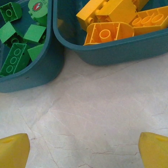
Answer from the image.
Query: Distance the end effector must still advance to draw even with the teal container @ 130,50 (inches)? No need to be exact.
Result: 3 inches.
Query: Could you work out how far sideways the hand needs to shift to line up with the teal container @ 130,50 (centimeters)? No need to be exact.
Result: Best guess: 5 centimeters to the right.
